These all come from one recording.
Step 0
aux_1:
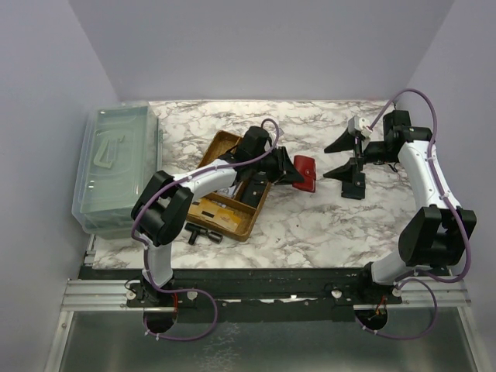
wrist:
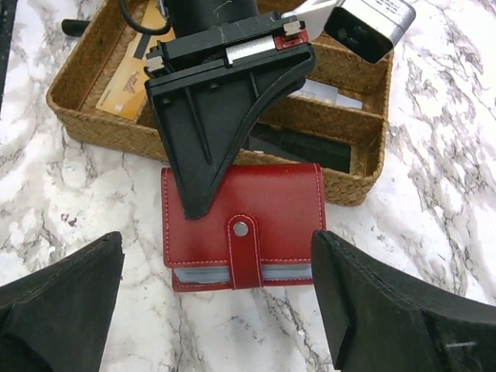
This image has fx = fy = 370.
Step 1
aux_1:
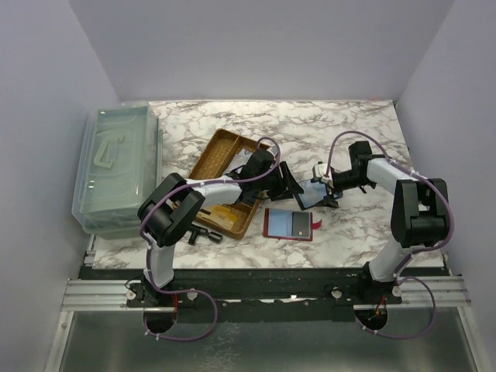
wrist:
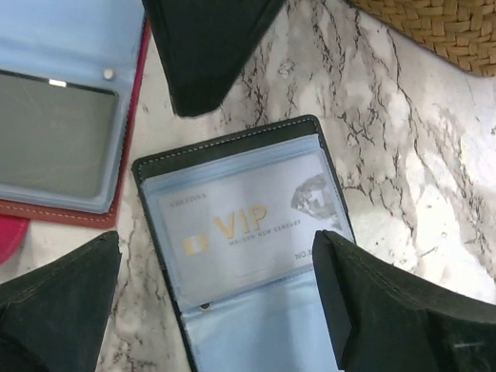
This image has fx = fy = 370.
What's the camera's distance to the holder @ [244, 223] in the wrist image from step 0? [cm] 23.3 centimeters
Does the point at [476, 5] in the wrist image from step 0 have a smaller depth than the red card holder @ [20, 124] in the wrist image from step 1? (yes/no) No
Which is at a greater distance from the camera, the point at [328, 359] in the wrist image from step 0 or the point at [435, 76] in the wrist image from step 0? The point at [435, 76] in the wrist image from step 0
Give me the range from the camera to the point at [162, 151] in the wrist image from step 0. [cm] 39.5 centimeters
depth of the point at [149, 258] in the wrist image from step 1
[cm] 18.8 centimeters
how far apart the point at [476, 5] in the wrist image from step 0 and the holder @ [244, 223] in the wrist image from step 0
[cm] 58.8 centimeters
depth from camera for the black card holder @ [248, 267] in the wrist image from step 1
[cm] 18.6 centimeters
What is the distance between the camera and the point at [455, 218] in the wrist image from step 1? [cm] 22.5 centimeters
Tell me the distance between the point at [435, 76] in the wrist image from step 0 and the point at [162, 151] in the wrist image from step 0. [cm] 38.2 centimeters
